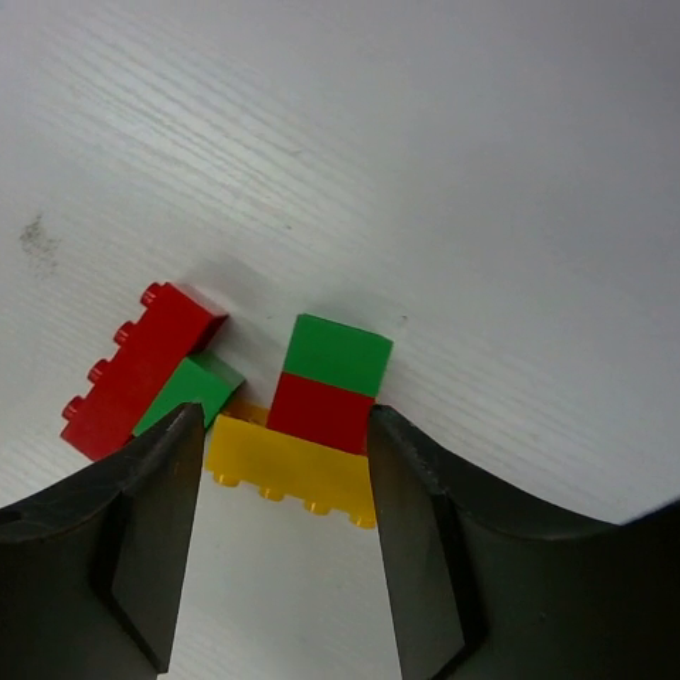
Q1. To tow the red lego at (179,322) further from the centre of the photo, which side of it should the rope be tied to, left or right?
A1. left

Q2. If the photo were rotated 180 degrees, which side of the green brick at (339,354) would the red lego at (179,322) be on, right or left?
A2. right

